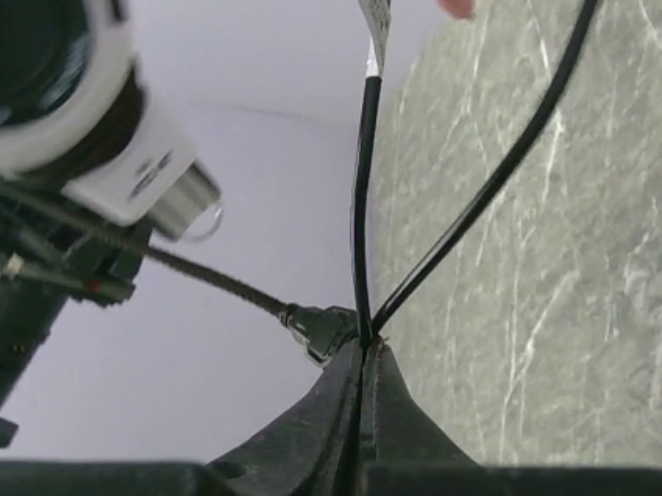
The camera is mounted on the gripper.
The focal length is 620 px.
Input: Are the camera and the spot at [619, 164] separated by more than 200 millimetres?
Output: yep
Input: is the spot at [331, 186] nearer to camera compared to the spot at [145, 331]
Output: nope
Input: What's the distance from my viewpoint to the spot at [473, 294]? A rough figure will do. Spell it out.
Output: six hundred forty-two millimetres
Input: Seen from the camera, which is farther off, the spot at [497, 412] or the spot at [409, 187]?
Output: the spot at [409, 187]
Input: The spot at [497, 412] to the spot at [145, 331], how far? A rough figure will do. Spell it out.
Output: four hundred ninety-six millimetres
